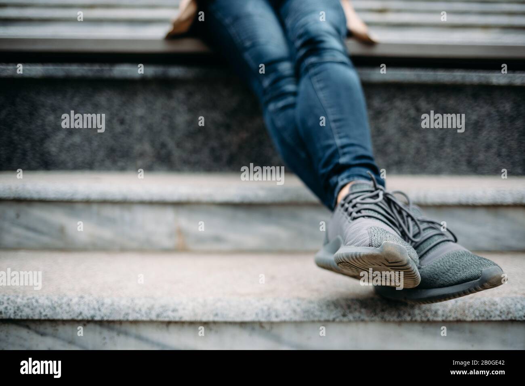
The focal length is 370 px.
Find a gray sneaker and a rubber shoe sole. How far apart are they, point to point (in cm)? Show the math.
Gray sneaker: at (444, 266), depth ~ 53.1 cm
Rubber shoe sole: at (446, 292), depth ~ 52.4 cm
Offset in the image plane ~ 3.6 cm
Depth offset = 53.1 - 52.4 = 0.7 cm
Straight-line distance = sqrt(offset in the image plane**2 + depth offset**2) = sqrt(3.6**2 + 0.7**2) = 3.7 cm
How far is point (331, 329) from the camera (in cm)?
59.9
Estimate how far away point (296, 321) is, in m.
0.589
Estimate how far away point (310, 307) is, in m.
0.591
